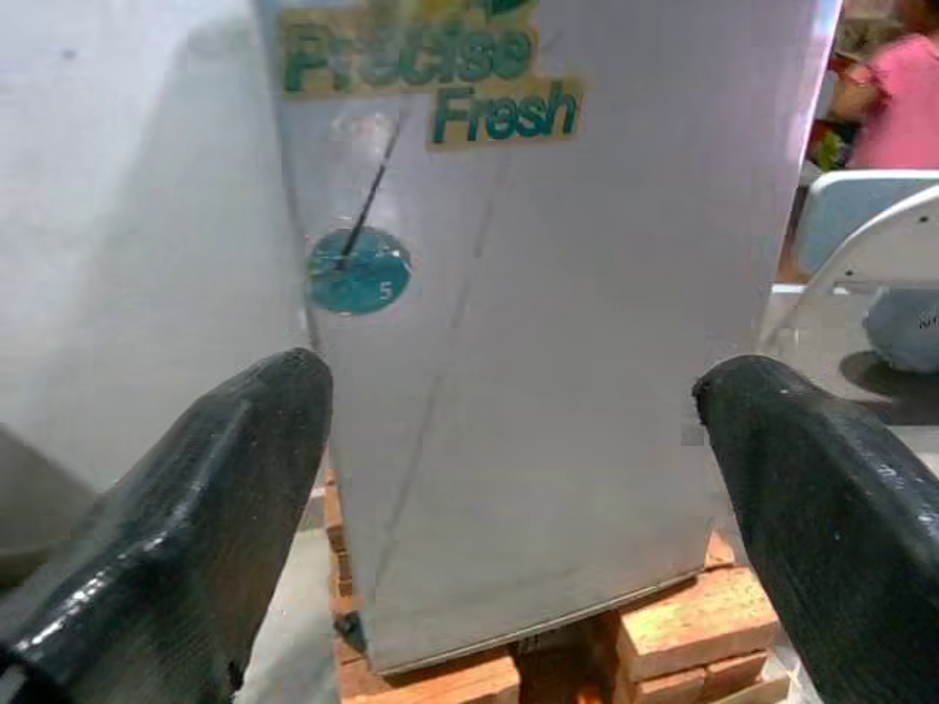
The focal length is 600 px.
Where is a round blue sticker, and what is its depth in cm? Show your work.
Pixel: (360, 272)
Endpoints: (309, 276), (410, 265)
Apparent size = sqrt((410 - 309)^2 + (276 - 265)^2) = 102 px
Real size ≈ 7.4 cm
Depth = focal length * real size / apparent size = 600 * 7.4 / 102 = 43.5 cm
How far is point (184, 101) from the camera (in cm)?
81.3
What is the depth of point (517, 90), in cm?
41.7
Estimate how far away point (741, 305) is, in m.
0.576
